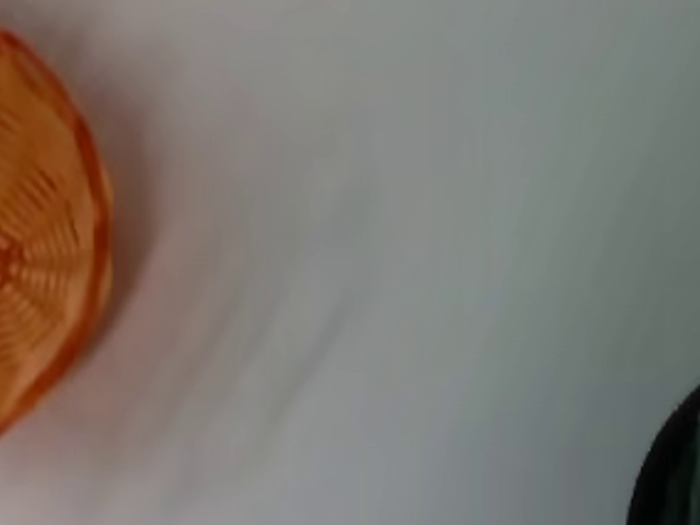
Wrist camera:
Q: Please compute the straight-line distance between the surface at (x=245, y=13) and the surface at (x=203, y=186).
A: Measured in 3D, the distance from the surface at (x=245, y=13) to the surface at (x=203, y=186) is 1.9 in.
Q: Give me the direct distance from the surface at (x=319, y=102) to the surface at (x=400, y=1).
A: Straight-line distance, the surface at (x=319, y=102) to the surface at (x=400, y=1): 1.3 in.
Q: Compute the depth of the surface at (x=432, y=65) in camera coordinates.
A: In this image, the depth of the surface at (x=432, y=65) is roughly 15.6 in.
